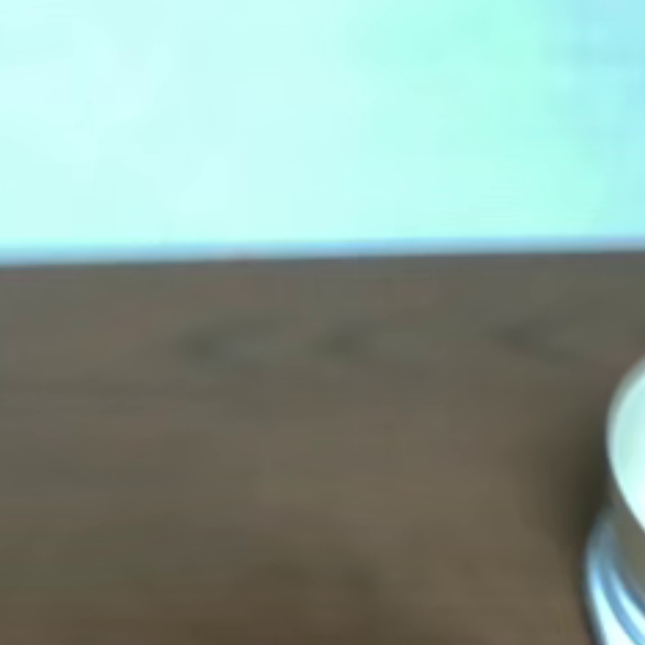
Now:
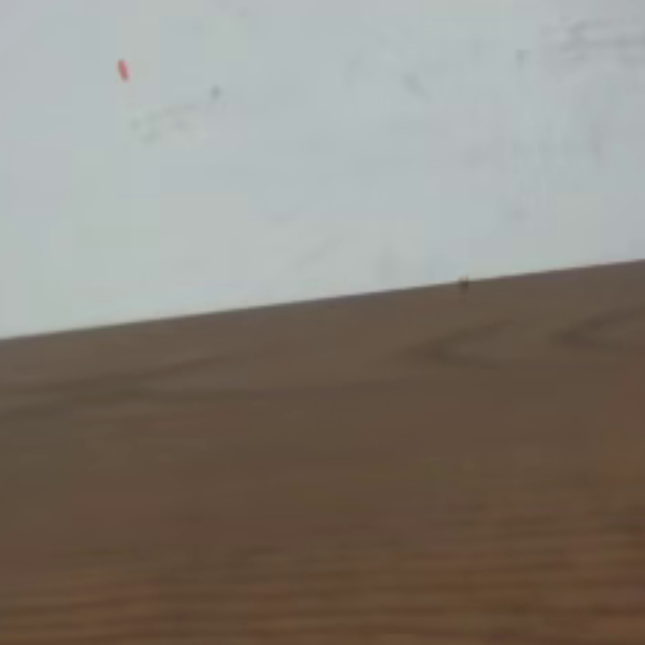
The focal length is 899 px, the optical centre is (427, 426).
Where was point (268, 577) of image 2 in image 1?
[21, 621]
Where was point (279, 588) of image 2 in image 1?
[32, 634]
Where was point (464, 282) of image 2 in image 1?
[238, 256]
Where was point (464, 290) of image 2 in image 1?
[237, 267]
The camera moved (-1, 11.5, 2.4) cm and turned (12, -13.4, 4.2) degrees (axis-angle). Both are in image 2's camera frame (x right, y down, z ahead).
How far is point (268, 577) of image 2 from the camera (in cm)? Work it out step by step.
Match in image 1: (21, 621)
Lens distortion: small
Without the rotation = (21, 621) rotated by (-12, 13.4, -4.2) degrees = (257, 831)
Parallax in y = 831 - 577 = 254 px
Pixels from centre = 831 - 426 = 405 px
Depth = (focal length · move down - pixels from centre · move ahead) / parallax = (899 · 11.5 - 405 · 2.4) / 254 = (10338.5 - 972) / 254 = 9366.5 / 254 = 36.9 cm
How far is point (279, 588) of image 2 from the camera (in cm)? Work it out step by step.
Match in image 1: (32, 634)
Lens distortion: small
Without the rotation = (32, 634) rotated by (-12, 13.4, -4.2) degrees = (267, 845)
Parallax in y = 845 - 588 = 257 px
Pixels from centre = 845 - 426 = 419 px
Depth = (focal length · move down - pixels from centre · move ahead) / parallax = (899 · 11.5 - 419 · 2.4) / 257 = (10338.5 - 1005.6) / 257 = 9332.9 / 257 = 36.3 cm
